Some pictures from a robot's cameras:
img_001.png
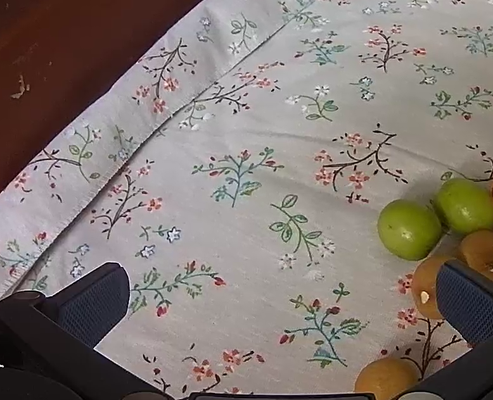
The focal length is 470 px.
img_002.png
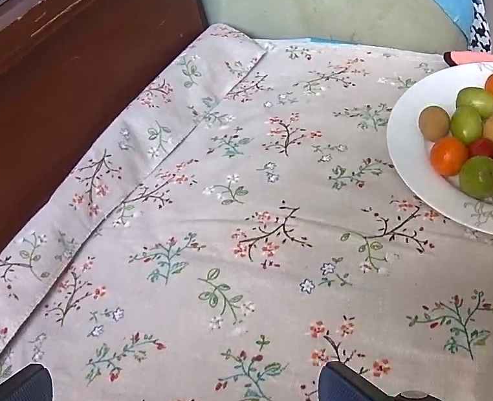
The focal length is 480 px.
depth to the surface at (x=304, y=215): 13.8 inches.
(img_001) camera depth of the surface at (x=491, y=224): 8.7 inches.
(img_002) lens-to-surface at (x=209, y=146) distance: 17.3 inches.
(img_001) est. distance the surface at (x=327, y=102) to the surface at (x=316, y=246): 4.4 inches.
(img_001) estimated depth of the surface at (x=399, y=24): 14.2 inches.
